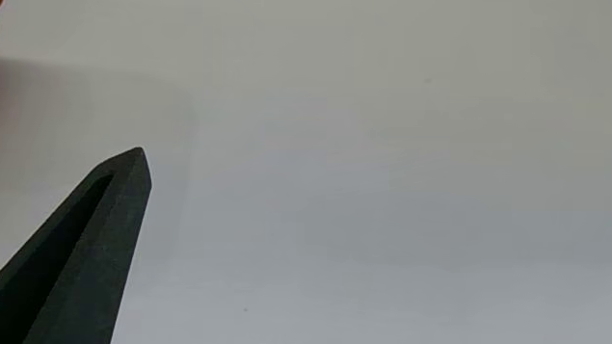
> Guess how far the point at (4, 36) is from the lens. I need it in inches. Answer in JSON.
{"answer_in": 19.8}
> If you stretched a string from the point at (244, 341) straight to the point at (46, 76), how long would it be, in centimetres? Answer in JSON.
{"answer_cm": 27.3}
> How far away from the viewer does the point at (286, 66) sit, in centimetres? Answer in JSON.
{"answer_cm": 48.2}
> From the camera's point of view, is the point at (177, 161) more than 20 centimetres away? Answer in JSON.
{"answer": true}
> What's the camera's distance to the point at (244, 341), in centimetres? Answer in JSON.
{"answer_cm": 29.6}
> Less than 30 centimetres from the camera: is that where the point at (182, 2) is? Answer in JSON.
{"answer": false}
